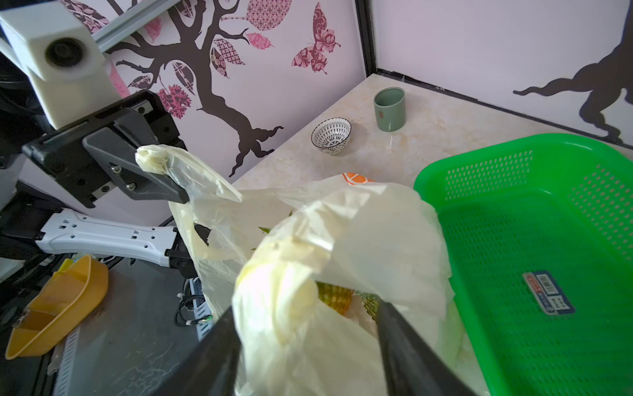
Check whether the sticker label at 548,298 sits less than 9 in away from the jaw tips.
no
